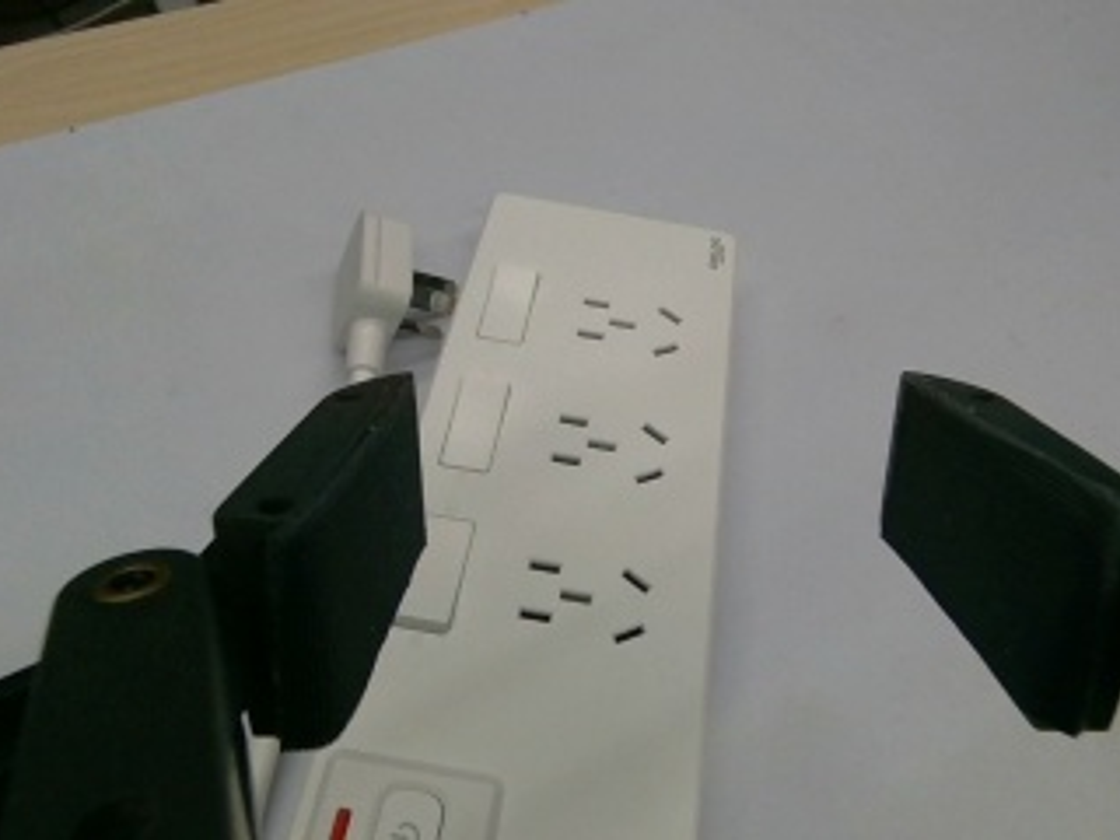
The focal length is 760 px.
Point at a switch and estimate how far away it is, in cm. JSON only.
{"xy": [428, 607], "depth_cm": 18.2}
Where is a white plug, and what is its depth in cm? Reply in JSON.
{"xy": [376, 271], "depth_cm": 22.5}
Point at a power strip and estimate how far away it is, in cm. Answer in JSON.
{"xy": [526, 733], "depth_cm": 17.1}
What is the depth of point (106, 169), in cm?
28.2
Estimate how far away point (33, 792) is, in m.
0.050
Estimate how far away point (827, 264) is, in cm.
28.8
